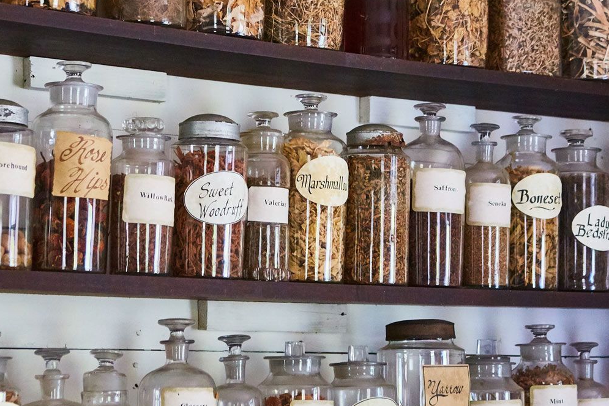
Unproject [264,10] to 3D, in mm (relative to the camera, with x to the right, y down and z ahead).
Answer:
(-57, -276, 1694)

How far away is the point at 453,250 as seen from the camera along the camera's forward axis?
5.83 feet

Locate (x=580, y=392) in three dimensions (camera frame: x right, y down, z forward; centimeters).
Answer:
(43, 30, 188)

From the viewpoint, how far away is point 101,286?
58.6 inches

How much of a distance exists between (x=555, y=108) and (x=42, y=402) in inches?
40.5

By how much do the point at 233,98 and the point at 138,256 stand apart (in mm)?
402

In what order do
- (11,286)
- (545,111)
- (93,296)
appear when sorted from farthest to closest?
1. (545,111)
2. (93,296)
3. (11,286)

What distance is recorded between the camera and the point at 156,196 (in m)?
1.55

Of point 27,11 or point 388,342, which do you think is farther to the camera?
point 388,342

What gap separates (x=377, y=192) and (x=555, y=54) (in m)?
0.40

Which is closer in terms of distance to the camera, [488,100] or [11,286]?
[11,286]

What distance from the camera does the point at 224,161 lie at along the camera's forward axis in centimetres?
161

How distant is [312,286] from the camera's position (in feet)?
5.38

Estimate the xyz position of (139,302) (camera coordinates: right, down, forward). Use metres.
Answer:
(-0.24, 0.15, 1.75)

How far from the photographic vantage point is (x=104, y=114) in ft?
5.72

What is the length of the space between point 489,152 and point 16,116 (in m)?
0.77

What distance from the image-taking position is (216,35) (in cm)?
161

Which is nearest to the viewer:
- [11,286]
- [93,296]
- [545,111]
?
[11,286]

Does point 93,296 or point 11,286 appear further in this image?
point 93,296

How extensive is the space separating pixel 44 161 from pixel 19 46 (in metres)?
0.19

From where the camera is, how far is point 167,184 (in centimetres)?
157

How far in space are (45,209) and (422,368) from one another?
599 millimetres

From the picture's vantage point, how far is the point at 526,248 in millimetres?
1856
